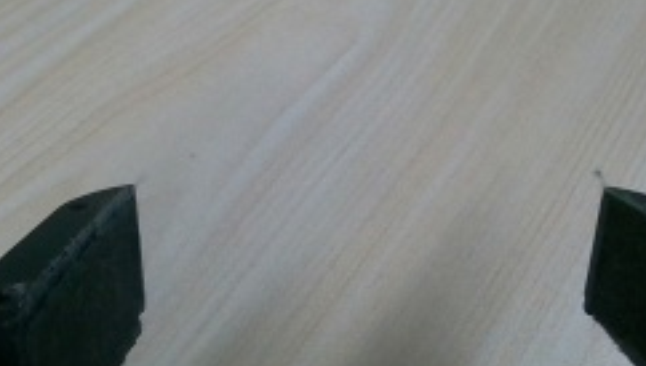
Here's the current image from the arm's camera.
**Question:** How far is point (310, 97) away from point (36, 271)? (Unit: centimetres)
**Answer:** 10.4

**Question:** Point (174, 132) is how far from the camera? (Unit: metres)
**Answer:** 0.153

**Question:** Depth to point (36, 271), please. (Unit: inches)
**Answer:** 2.7

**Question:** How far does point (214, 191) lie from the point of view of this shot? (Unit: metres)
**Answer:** 0.146

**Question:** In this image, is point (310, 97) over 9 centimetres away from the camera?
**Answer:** yes

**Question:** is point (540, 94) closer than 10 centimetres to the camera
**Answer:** no

